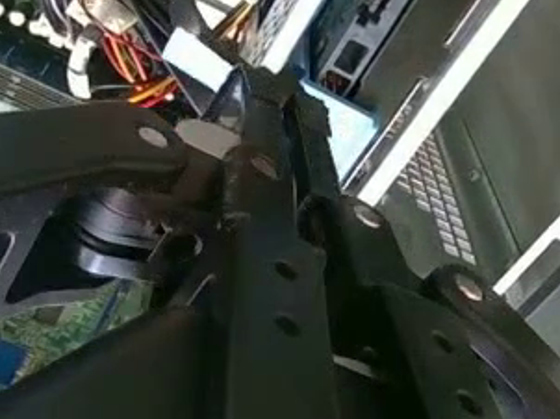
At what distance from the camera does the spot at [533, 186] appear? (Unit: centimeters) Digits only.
24.6

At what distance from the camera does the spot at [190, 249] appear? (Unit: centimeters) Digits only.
11.1

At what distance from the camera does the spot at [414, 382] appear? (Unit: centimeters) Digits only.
8.7

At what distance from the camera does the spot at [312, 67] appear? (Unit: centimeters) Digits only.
18.0

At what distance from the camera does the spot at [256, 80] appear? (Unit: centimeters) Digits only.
14.6

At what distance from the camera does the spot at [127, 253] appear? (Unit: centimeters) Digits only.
10.9

